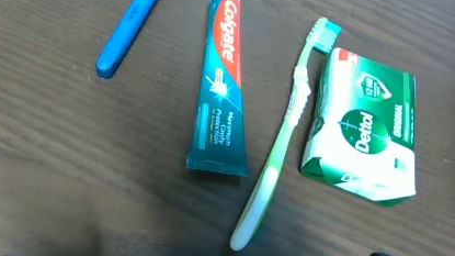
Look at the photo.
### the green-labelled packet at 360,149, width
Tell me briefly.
0.055 metres or so.

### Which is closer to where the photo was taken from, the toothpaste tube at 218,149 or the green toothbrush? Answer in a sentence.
That would be the toothpaste tube.

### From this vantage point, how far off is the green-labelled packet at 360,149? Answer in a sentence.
I'd say 0.187 metres.

